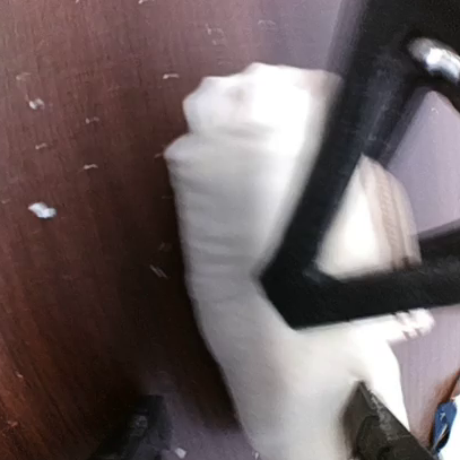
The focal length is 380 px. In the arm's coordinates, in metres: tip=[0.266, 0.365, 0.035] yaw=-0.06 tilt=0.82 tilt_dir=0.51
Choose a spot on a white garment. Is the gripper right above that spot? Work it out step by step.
White garment: pixel (241, 164)
Spot straight below the gripper: (259, 415)
Error right in the image ≈ -0.010 m
Error up in the image ≈ 0.065 m
Image right, in the arm's axes = (cos(yaw), sin(yaw)) = (cos(-0.06), sin(-0.06)) = (0.998, -0.060)
Image up, in the arm's axes = (-sin(yaw), cos(yaw)) = (0.060, 0.998)
Move = error right · image right + error up · image up = -0.010 · (0.998, -0.060) + 0.065 · (0.060, 0.998) = (-0.006, 0.065) m
New position = tip + move = (0.266, 0.365) + (-0.006, 0.065) = (0.260, 0.430) m
Length of the move = √((-0.006)² + 0.065²) = 0.065 m
Lined up (within 0.02 m)? 0.065 ≥ 0.02, so no
